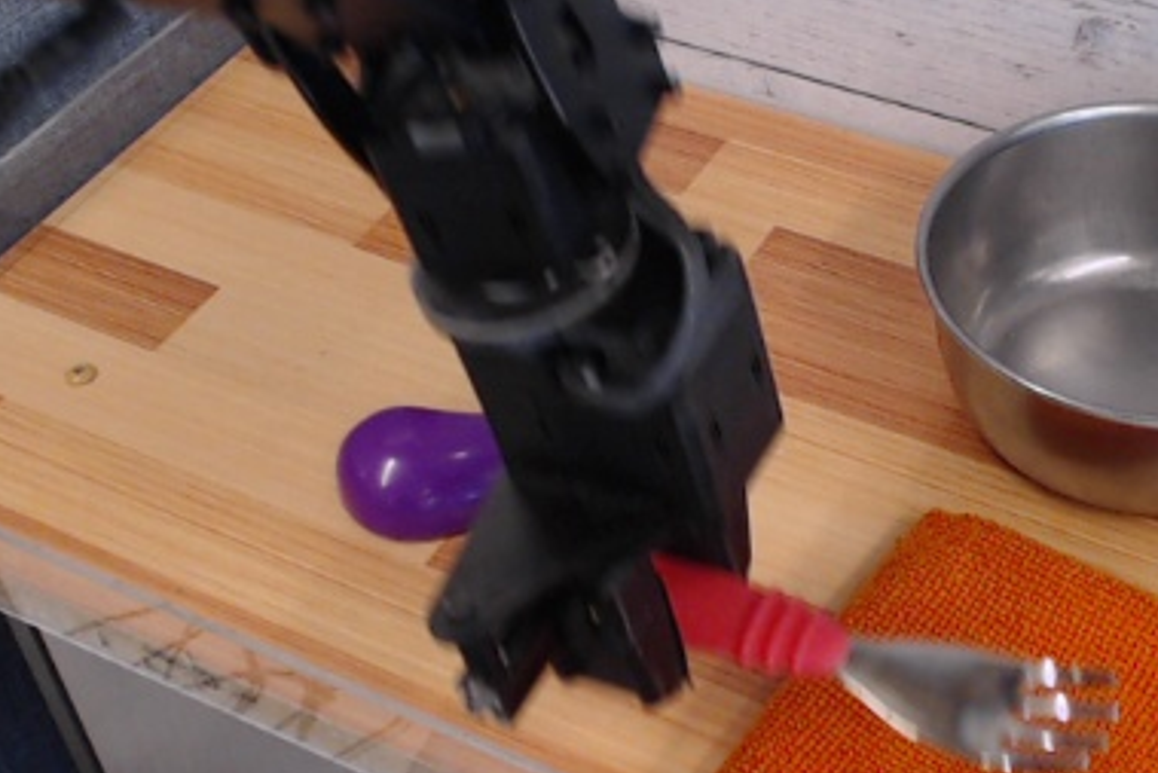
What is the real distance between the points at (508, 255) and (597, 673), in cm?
11.6
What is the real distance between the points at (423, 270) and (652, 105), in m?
0.048
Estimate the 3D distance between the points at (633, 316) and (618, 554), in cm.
6.1
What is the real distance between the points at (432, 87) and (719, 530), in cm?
13.0
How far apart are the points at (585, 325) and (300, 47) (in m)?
0.062
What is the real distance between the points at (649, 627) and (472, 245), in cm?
9.1
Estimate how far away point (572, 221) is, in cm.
30.4
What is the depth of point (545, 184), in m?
0.293
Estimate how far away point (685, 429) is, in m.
0.311
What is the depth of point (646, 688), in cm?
36.8
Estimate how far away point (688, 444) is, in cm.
31.4
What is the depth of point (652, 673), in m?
0.364
